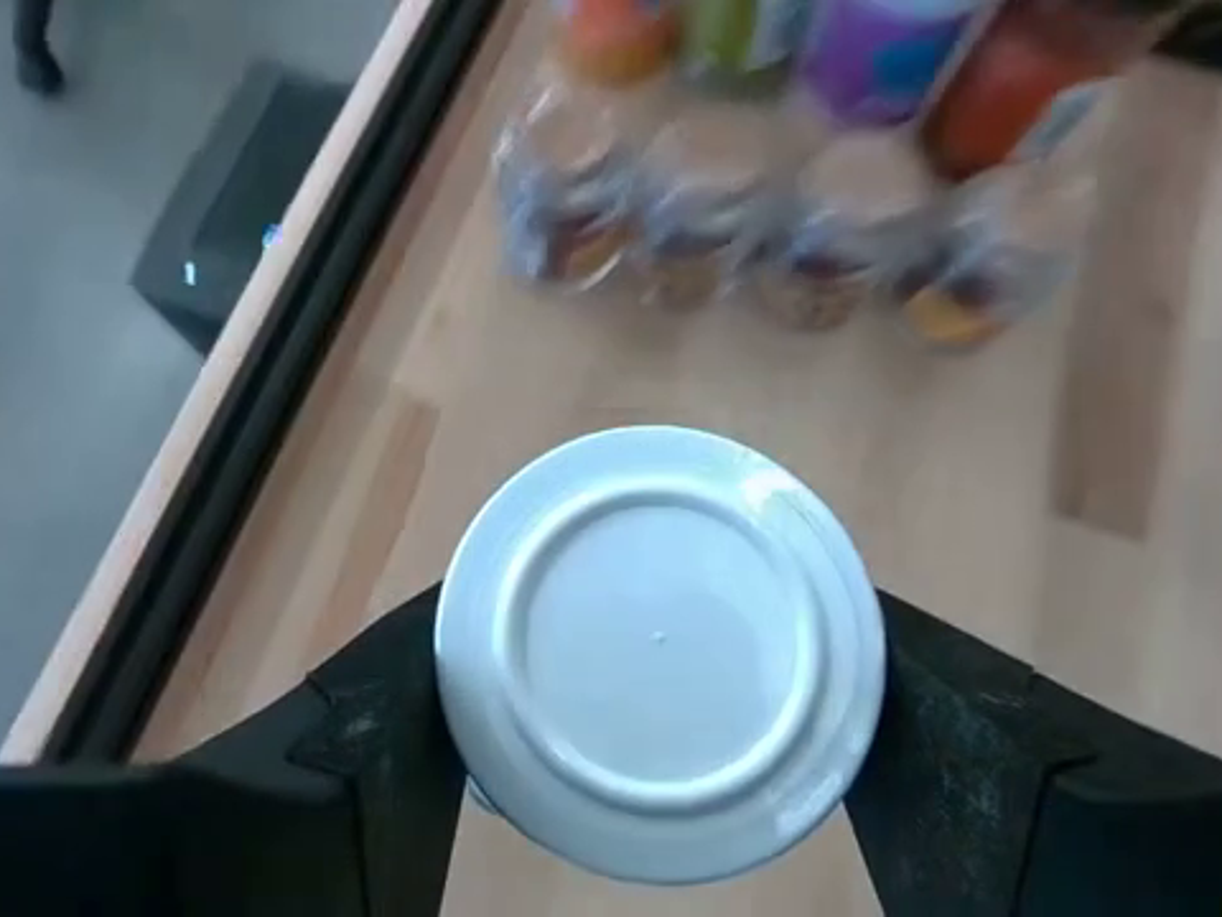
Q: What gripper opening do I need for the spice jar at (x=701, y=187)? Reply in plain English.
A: Around 36 millimetres, I'd say.
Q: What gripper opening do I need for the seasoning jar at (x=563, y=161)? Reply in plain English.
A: Around 38 millimetres, I'd say.
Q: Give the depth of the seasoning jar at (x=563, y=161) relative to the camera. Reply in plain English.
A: It's roughly 228 millimetres from the lens.
